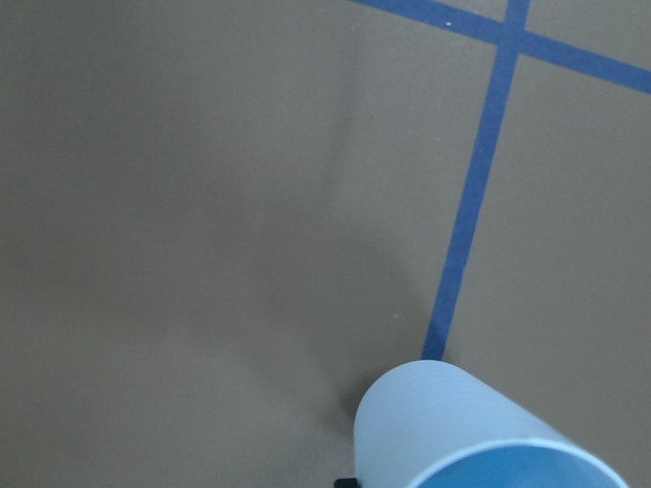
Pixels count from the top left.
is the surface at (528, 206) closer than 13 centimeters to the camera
no

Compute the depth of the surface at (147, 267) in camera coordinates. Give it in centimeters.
20.7 centimeters

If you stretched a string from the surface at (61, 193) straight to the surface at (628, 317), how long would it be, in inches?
9.8 inches

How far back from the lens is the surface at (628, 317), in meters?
0.228 meters

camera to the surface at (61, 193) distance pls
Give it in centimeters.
20.2 centimeters

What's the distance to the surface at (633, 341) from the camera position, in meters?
0.229 meters

